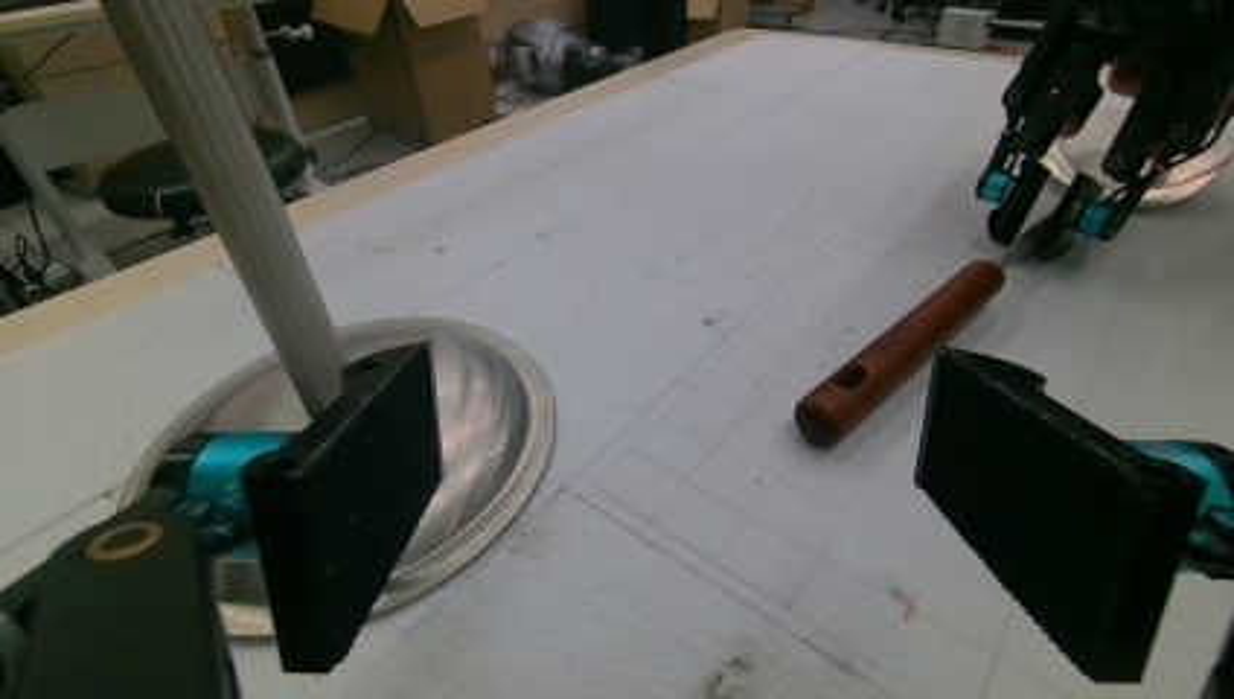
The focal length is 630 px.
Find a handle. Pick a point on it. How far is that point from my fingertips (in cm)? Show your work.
Where the fingertips would meet: pixel (671, 391), depth ~ 11.4 cm
Handle: pixel (906, 350), depth ~ 23.2 cm
Ahead = object depth - fingertip depth = 23.2 - 11.4 = 11.8 cm
Right of the fingertips ~ 9.7 cm
Down from the fingertips ~ -0.7 cm
Straight-line distance = sqrt(ahead**2 + right**2 + down**2) = sqrt(11.8**2 + 9.7**2 + (-0.7)**2) = 15.3 cm
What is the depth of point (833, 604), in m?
0.174
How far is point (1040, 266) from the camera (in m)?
0.298
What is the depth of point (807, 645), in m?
0.165
